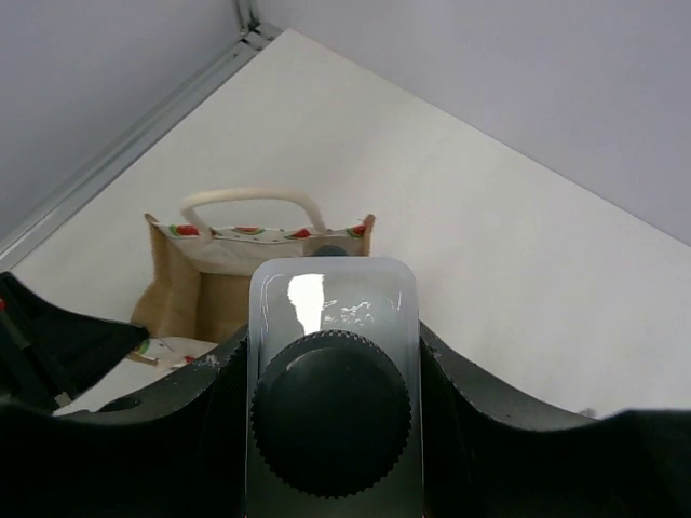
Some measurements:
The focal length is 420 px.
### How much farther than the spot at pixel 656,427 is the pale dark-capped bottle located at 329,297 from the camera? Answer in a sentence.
The pale dark-capped bottle located at 329,297 sits 3.2 inches further back.

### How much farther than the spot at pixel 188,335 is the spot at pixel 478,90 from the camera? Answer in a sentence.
The spot at pixel 478,90 sits 5.0 inches further back.

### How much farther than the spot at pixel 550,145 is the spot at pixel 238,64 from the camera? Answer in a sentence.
The spot at pixel 238,64 sits 6.2 inches further back.

